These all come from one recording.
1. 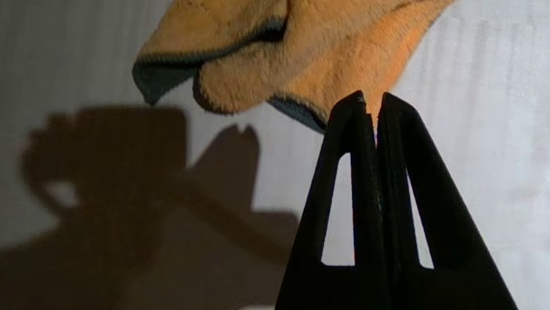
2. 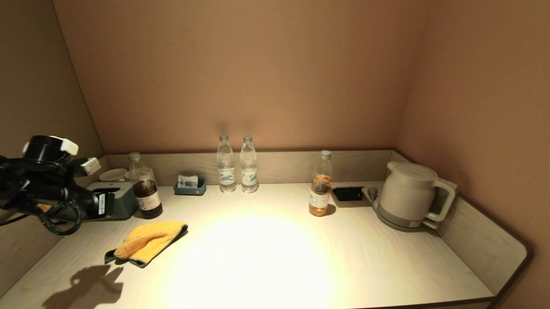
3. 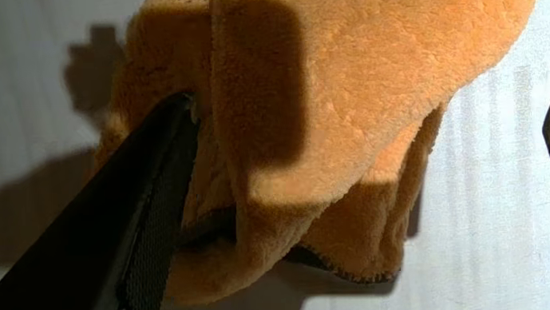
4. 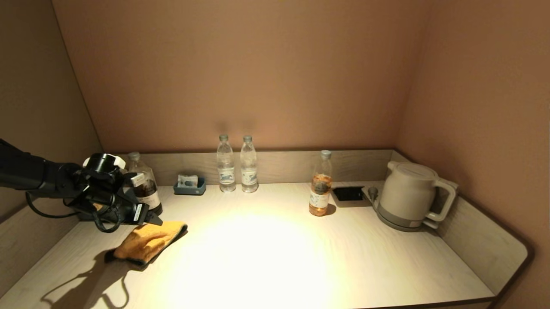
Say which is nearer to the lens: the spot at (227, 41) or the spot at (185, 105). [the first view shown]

spot at (227, 41)

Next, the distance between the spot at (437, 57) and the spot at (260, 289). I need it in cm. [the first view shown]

16.8

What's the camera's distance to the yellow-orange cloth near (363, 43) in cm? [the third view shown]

13.8

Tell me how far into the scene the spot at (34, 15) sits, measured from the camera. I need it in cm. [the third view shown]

20.9

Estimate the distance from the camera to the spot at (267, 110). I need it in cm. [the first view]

29.1

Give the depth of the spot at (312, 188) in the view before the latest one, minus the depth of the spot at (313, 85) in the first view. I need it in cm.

-12.0

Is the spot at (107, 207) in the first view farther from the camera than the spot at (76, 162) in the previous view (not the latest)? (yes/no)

Yes.

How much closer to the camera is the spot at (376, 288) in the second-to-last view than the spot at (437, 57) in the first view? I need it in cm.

6.2

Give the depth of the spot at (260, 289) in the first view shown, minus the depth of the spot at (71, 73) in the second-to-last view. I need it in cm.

8.6

